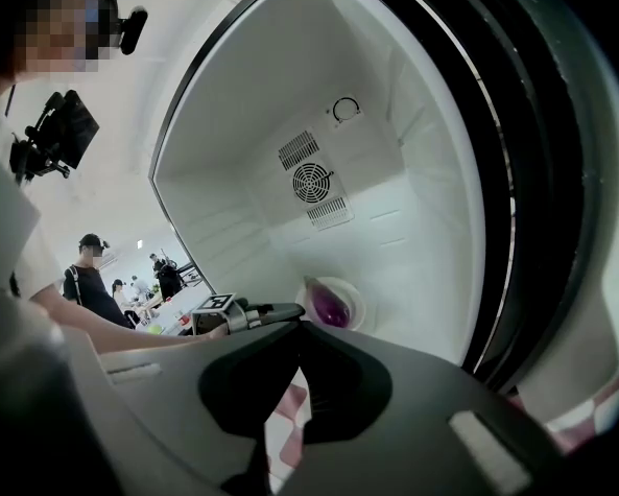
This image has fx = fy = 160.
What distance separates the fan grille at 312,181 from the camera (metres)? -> Its depth is about 0.309 m.
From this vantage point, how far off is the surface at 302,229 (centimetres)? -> About 37.7 cm from the camera.
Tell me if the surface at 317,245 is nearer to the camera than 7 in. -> No.
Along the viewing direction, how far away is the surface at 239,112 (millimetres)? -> It's roughly 176 mm from the lens.
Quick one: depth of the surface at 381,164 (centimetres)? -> Roughly 24.4 cm.
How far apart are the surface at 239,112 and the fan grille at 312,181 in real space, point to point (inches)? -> It's about 7.2 in.
